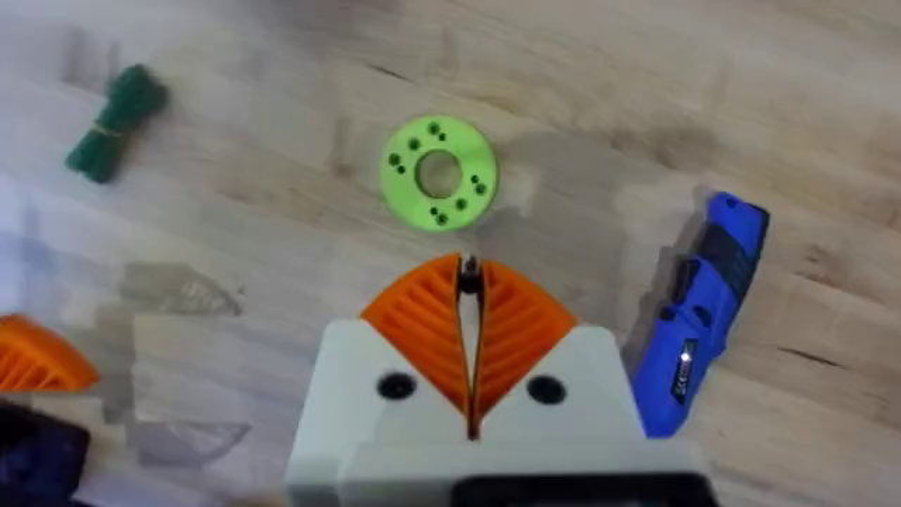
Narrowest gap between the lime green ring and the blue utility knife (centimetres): 15
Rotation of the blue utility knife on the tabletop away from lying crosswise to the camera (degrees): 69
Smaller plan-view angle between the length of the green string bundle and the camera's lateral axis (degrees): 49
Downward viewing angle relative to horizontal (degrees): 79
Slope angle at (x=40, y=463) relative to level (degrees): 8
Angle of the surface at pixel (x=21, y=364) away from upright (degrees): 84
